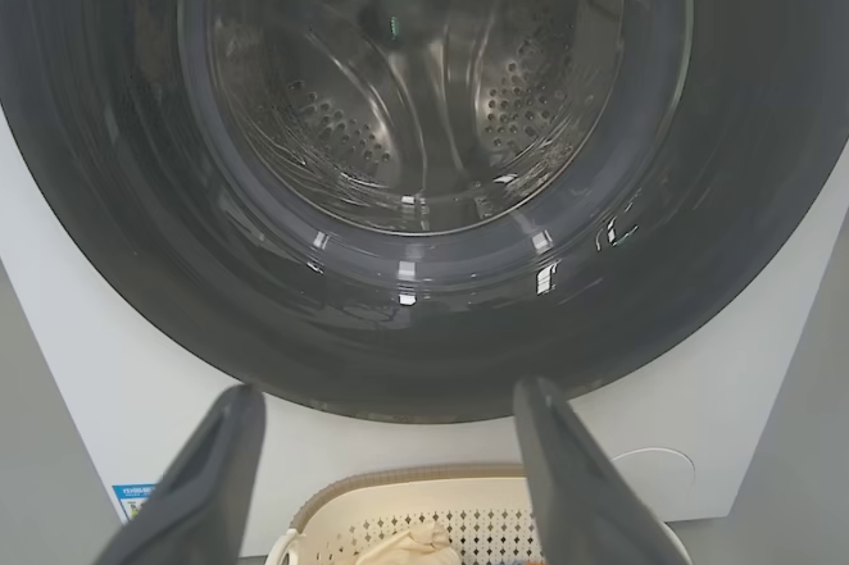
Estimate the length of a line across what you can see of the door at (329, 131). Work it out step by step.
Physical size: about 46.0 cm
Edge pixels: (12, 131), (847, 131)
Size in pixels = 847 - 12 = 835 px
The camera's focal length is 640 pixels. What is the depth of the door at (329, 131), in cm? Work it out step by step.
Depth = focal length * physical size / size in pixels = 640 * 46.0 / 835 = 35.3 cm
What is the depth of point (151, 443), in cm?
50.5
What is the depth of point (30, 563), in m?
0.615
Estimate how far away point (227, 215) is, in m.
0.404
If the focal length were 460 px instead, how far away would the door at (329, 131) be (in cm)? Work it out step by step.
Depth = focal length * physical size / size in pixels = 460 * 46.0 / 835 = 25.3 cm
